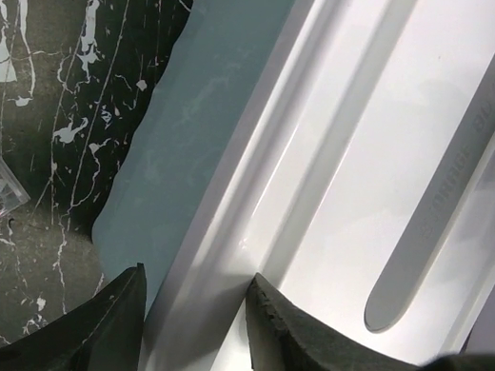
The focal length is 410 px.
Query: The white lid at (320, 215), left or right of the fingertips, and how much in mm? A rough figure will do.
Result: Right by 44 mm
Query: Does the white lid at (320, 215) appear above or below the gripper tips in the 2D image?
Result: Above
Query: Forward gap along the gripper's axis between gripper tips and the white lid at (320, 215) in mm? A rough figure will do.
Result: 10 mm
